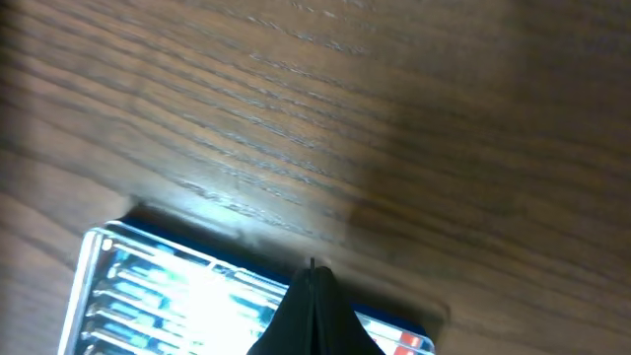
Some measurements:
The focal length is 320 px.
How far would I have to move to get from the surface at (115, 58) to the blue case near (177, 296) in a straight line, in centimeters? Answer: 10 centimeters
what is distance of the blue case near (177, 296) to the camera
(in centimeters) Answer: 13 centimeters
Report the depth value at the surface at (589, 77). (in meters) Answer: 0.11 meters
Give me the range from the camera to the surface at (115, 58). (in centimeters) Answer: 12 centimeters
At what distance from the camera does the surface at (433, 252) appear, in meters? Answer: 0.12 meters
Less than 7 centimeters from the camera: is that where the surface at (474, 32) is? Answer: no
